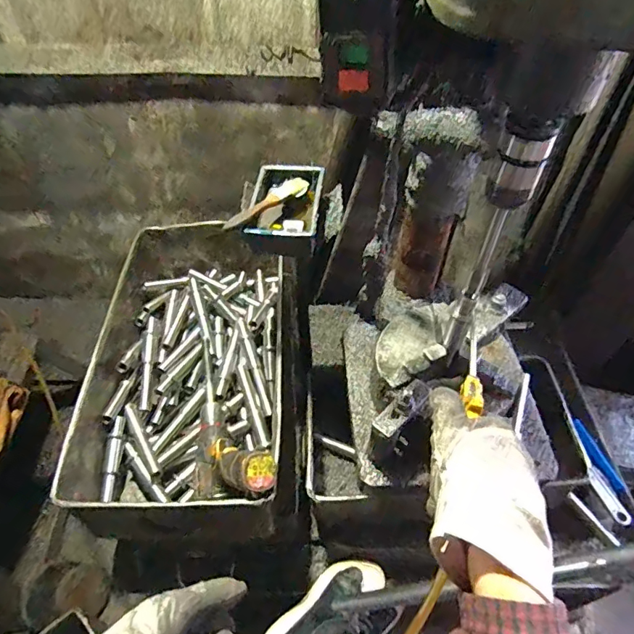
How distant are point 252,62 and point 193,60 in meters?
0.148

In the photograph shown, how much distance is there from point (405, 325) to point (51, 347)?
1501 mm

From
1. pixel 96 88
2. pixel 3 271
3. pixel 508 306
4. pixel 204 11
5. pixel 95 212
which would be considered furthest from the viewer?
pixel 3 271

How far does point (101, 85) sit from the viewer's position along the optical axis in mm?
1240

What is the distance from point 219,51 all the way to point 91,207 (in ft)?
2.431

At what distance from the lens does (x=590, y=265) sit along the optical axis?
130.2 centimetres

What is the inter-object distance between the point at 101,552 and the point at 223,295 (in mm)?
852

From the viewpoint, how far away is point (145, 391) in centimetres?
89.7

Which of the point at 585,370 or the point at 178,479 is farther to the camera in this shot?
the point at 585,370

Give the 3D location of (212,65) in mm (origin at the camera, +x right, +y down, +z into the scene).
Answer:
(-259, -625, 1189)

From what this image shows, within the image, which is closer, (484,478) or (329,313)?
(484,478)

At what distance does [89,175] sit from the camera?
1.501 metres

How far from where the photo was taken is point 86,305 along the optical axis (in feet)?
6.667

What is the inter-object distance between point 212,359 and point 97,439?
0.764 ft

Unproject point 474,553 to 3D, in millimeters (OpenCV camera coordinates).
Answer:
(114, 171, 350)

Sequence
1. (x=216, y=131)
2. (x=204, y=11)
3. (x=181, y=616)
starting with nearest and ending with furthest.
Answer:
(x=181, y=616) → (x=204, y=11) → (x=216, y=131)

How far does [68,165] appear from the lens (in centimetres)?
146.5

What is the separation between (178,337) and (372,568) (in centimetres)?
56.9

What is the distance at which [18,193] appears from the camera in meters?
1.535

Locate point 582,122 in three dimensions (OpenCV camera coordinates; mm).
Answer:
(666, -488, 1206)

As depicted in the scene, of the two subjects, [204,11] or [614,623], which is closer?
[204,11]

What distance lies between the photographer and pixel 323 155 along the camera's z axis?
4.662 ft

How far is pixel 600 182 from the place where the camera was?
4.364 ft
